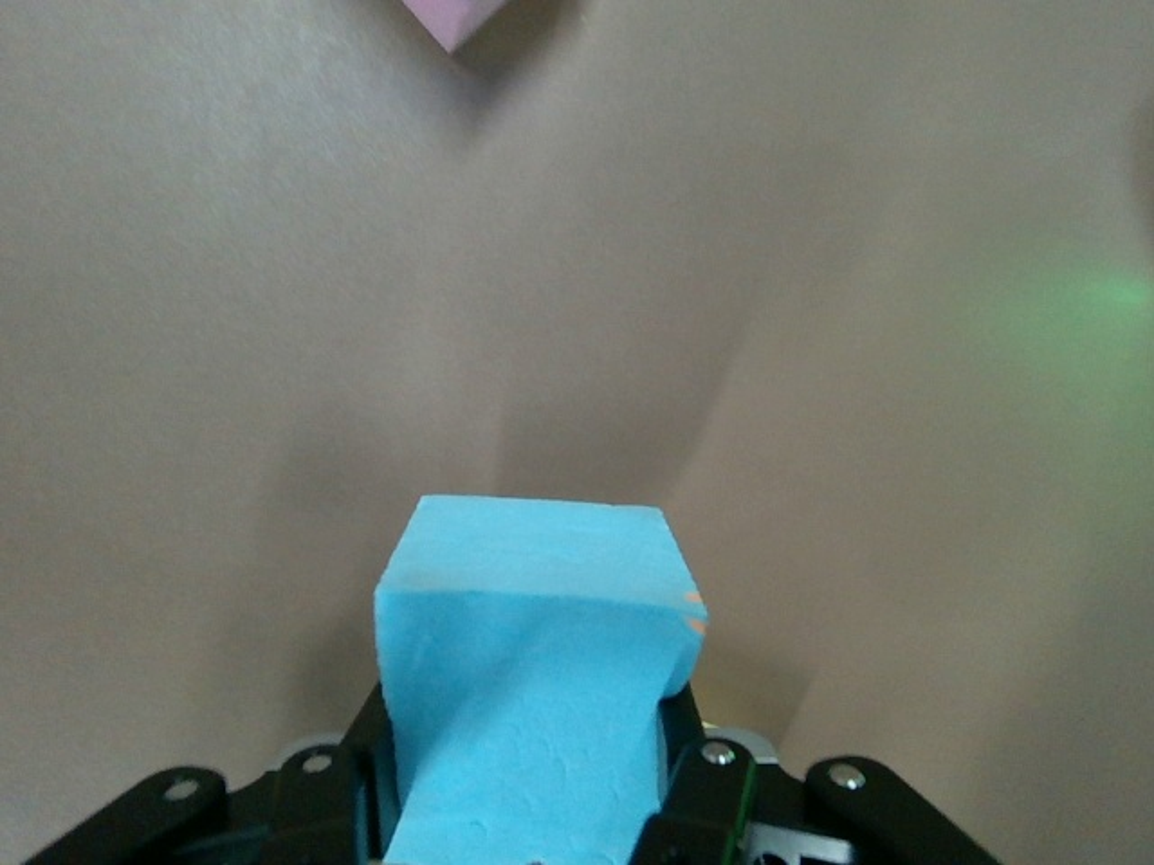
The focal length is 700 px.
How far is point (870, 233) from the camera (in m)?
0.28
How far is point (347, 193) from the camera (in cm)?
22.2
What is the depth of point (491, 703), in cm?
12.6
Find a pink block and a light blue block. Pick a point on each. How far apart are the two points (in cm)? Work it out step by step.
Pink block: at (451, 31), depth ~ 22.1 cm
Light blue block: at (538, 622), depth ~ 12.4 cm
Gap in the image plane ~ 16.6 cm
Depth gap = 22.1 - 12.4 = 9.7 cm
Straight-line distance = sqrt(gap in the image plane**2 + depth gap**2) = sqrt(16.6**2 + 9.7**2) = 19.2 cm
